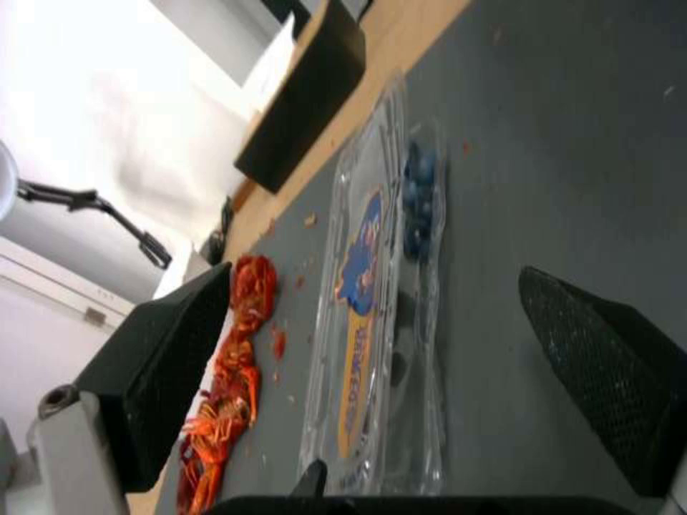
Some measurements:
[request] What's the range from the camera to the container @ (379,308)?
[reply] About 20.2 cm.
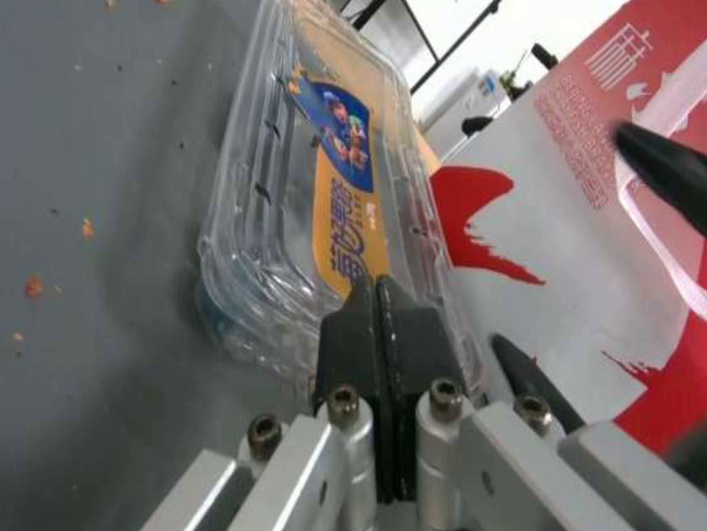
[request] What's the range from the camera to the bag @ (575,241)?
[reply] About 32.1 cm.
